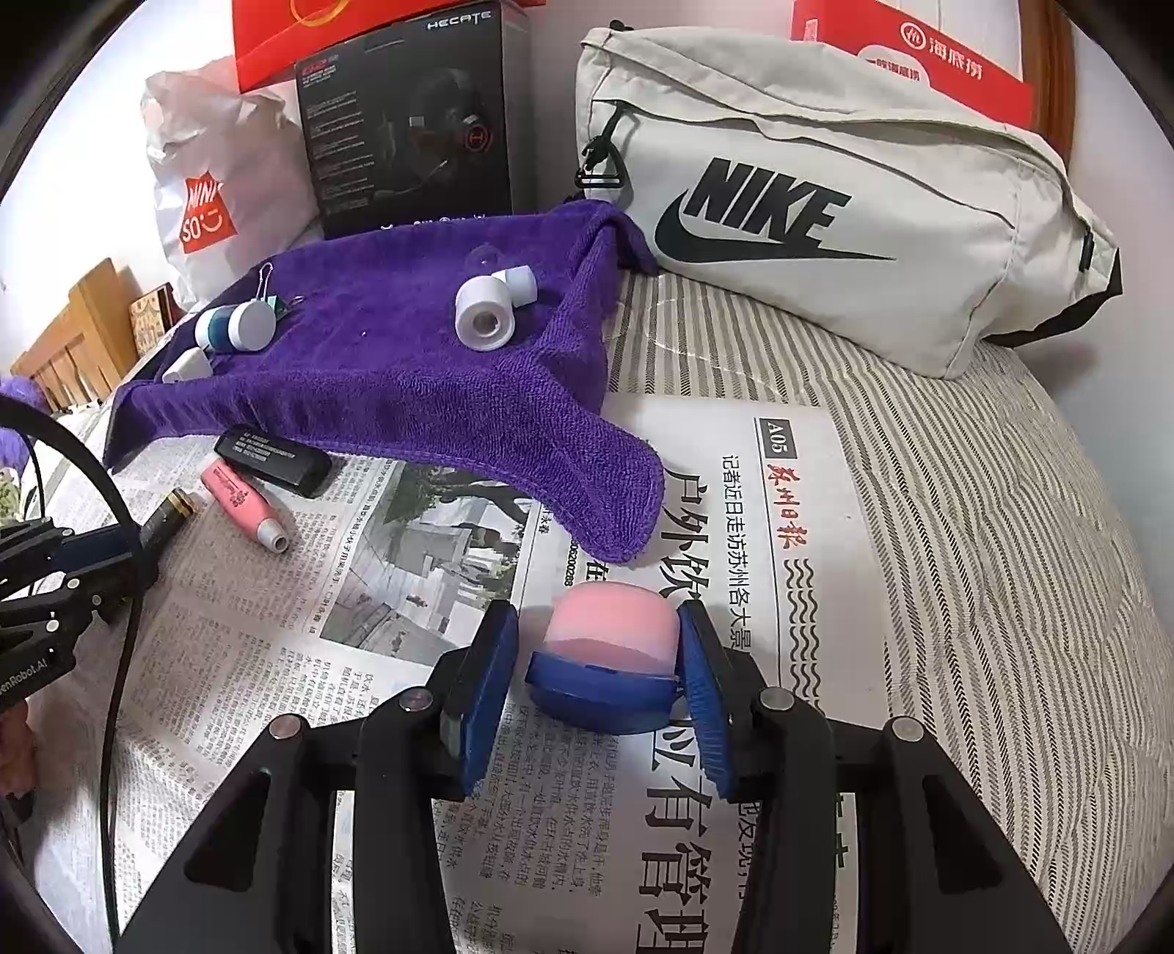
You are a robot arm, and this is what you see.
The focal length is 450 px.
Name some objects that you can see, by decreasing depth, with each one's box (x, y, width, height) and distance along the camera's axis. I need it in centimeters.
white tape roll: [492, 266, 45, 42]; 22.4 cm
purple towel: [104, 201, 559, 361]; 21.2 cm
white tape roll: [455, 275, 60, 76]; 20.0 cm
black plastic case: [215, 425, 117, 72]; 15.6 cm
pink tube: [200, 454, 89, 100]; 14.2 cm
newspaper: [34, 396, 855, 558]; 8.3 cm

